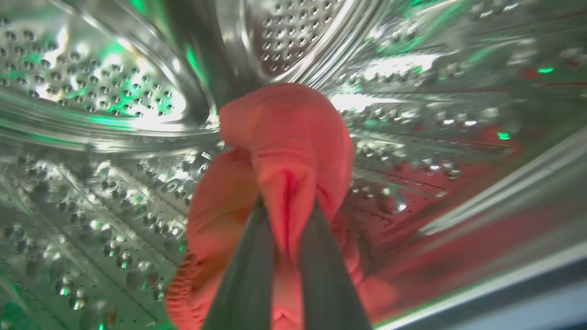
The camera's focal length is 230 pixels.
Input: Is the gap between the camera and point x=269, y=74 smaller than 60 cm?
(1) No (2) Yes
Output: (2)
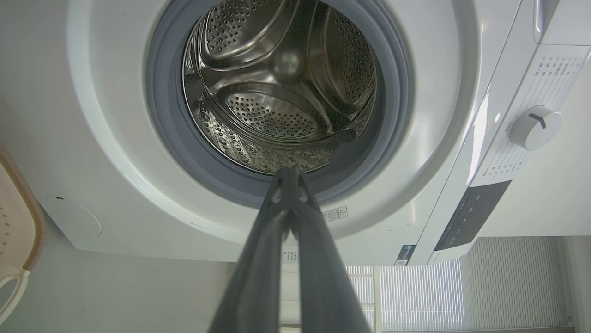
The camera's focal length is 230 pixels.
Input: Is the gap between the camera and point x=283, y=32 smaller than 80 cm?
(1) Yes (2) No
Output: (1)
